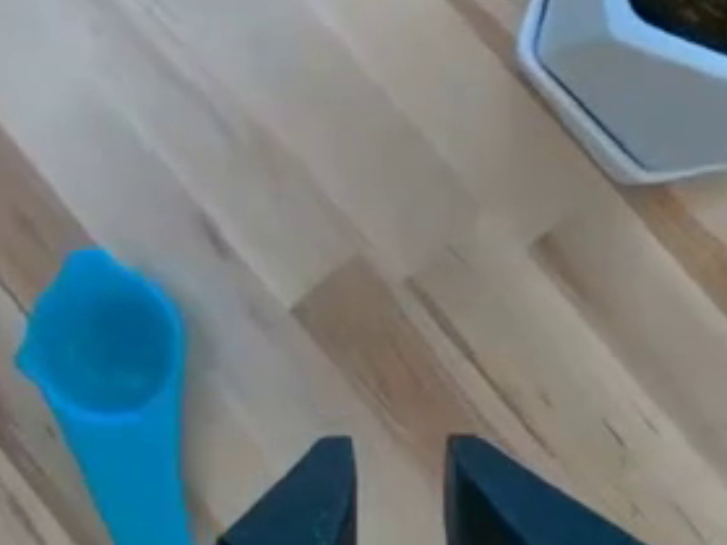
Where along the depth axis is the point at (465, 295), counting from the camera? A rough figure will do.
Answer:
That's 0.35 m.
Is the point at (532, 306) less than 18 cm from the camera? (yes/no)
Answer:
no
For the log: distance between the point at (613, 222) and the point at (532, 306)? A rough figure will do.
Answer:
I'd say 0.05 m.
